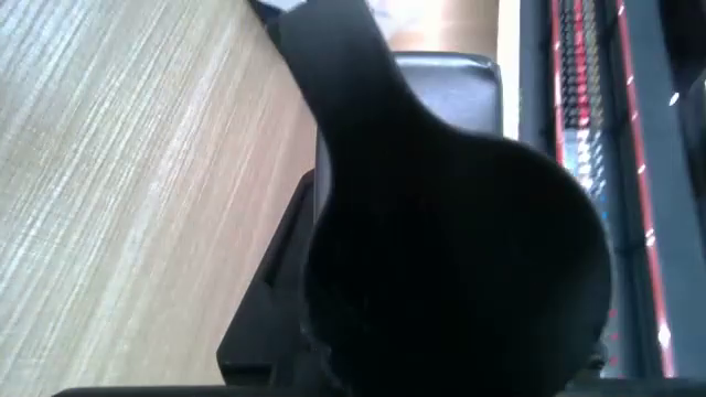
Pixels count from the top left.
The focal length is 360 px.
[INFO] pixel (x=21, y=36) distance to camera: 17 cm.
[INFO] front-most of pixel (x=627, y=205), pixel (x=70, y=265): Pixel (x=70, y=265).
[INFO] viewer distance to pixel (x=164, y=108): 26 cm.
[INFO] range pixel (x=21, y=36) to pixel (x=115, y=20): 5 cm.
